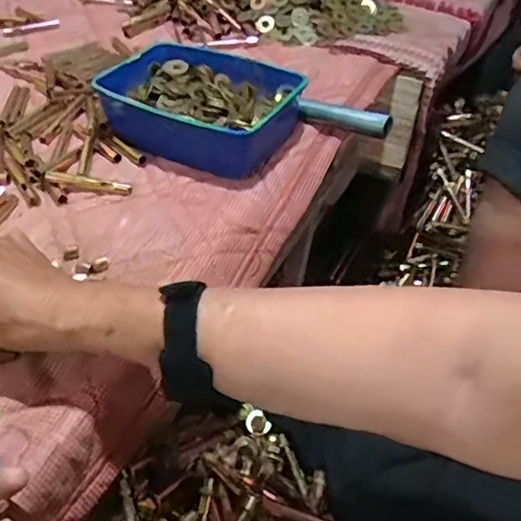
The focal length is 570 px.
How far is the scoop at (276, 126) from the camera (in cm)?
60.9
